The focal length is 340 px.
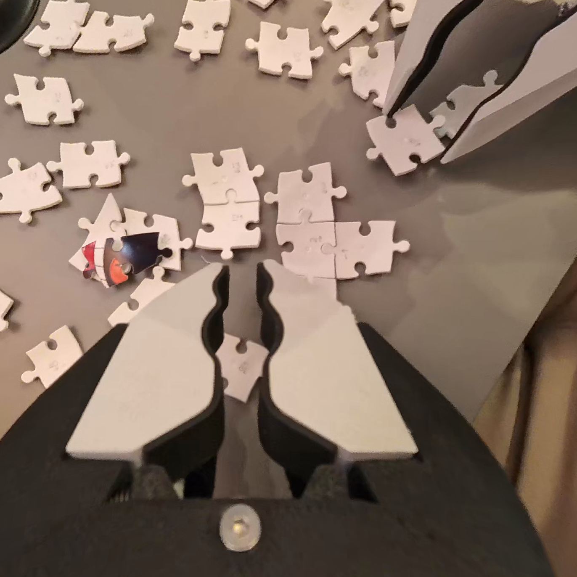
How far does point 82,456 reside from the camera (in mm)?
57

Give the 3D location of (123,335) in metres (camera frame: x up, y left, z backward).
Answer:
(-0.013, 0.044, -0.084)

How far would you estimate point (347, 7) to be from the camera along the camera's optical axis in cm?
18.7

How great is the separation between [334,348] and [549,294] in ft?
0.47

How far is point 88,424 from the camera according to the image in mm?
62

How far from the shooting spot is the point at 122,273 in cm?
15.3

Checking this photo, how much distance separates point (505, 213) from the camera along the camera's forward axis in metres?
0.18

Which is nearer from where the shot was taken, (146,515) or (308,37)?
(146,515)

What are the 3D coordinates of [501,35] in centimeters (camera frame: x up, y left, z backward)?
(13.1, -10.7, -19.6)

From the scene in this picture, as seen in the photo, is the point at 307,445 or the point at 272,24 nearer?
the point at 307,445

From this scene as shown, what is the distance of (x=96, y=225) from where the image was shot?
0.517ft

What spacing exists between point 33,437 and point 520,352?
0.25 m

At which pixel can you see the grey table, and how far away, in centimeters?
(144, 98), 17.3 centimeters

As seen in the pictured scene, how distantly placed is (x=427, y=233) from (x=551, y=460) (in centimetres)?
12.7

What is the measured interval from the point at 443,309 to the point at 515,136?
96 mm

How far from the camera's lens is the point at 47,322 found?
153 millimetres

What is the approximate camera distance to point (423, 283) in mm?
175

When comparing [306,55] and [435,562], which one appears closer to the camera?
[435,562]
